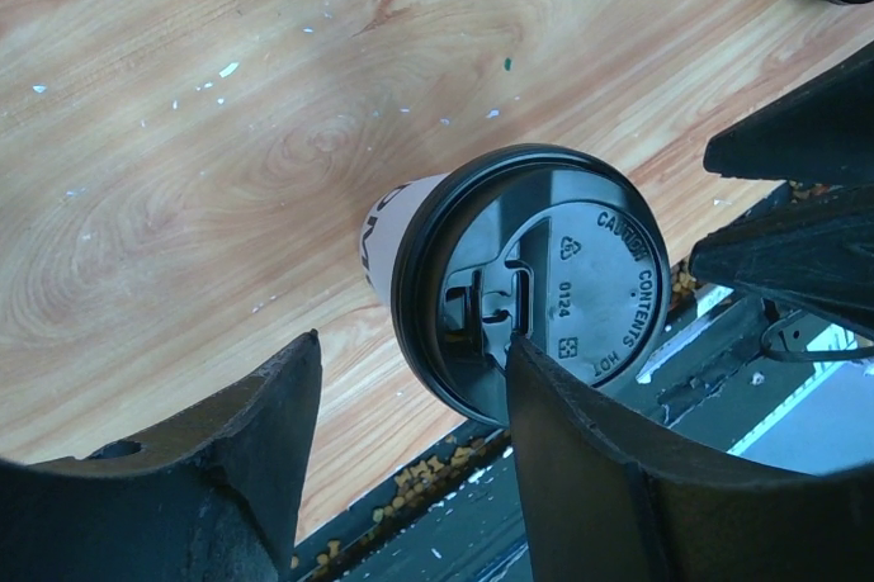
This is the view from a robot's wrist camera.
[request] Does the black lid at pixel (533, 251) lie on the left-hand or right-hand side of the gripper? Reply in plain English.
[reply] Pretty sure it's right.
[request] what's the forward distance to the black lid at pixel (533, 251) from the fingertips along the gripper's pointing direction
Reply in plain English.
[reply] Around 2.5 centimetres forward.
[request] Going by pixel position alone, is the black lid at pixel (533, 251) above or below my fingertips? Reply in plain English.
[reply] The black lid at pixel (533, 251) appears above the fingertips in the photo.
